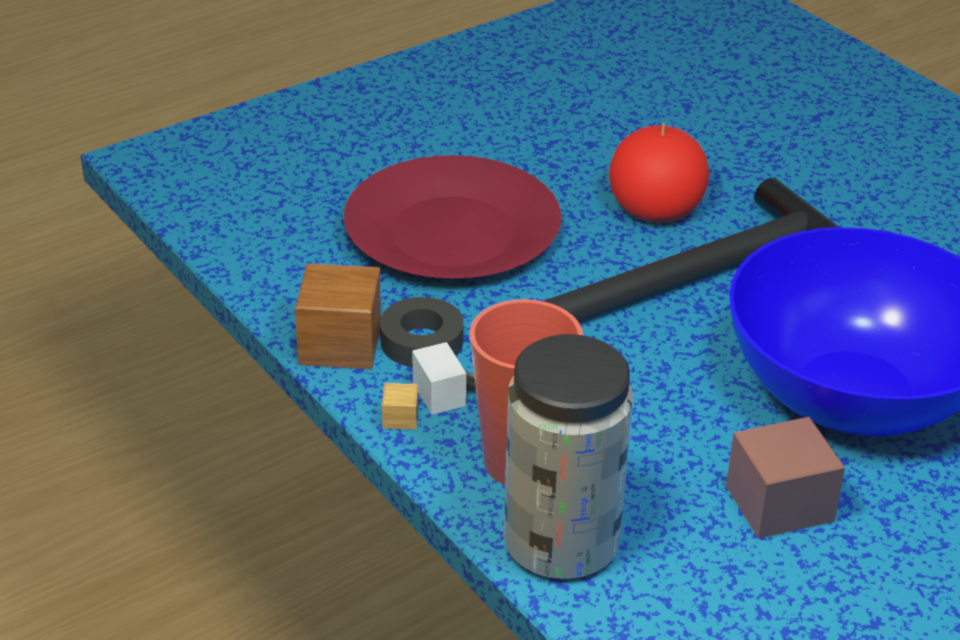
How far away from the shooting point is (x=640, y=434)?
1.207 meters

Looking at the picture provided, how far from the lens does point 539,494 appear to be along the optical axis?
41.30 inches

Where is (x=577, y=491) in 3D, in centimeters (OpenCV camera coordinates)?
(5.9, 10.5, 104.2)

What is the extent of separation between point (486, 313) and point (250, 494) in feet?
3.189

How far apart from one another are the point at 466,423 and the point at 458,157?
31.9 cm

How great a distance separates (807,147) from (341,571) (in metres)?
0.758

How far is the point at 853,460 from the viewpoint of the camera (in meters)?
1.189

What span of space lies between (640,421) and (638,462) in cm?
4.3

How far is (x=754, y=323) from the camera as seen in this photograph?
1.254 meters

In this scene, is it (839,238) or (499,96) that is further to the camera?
(499,96)

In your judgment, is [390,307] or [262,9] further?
[262,9]

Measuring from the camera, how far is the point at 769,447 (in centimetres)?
112.2

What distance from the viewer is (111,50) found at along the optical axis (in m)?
2.882

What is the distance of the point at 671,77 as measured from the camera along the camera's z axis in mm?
1607

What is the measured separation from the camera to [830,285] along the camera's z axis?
1290 millimetres

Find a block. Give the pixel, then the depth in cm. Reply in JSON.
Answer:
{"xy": [400, 406], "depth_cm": 119.3}

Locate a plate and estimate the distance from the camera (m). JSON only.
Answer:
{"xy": [452, 216], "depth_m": 1.412}

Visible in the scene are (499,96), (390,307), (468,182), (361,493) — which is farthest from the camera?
(361,493)

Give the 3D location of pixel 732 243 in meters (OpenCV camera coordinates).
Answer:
(0.200, -0.060, 1.351)
